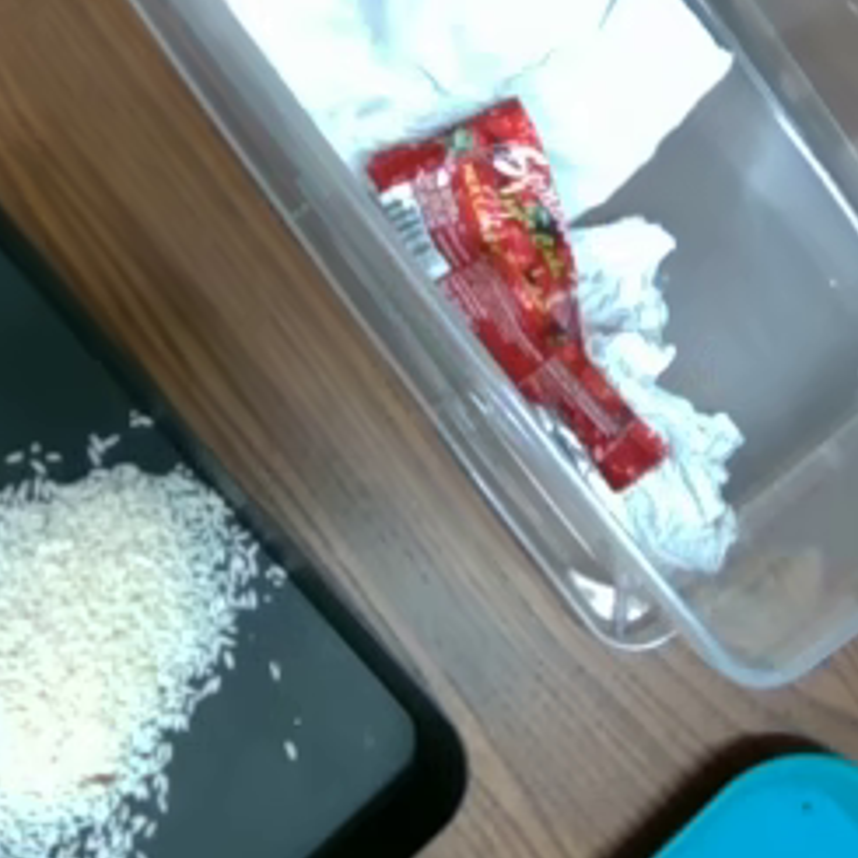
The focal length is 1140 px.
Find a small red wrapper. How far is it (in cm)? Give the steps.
Location: (464, 187)
Edges: (445, 134), (575, 437)
Apparent span = √((575 - 445)² + (437 - 134)²) = 330 px
Real span ≈ 10.9 cm
Distance = focal length · real span / apparent span = 1140 · 10.9 / 330 = 37.7 cm
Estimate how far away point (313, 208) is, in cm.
40.2
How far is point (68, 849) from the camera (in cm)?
38.3
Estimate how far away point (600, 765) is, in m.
0.420
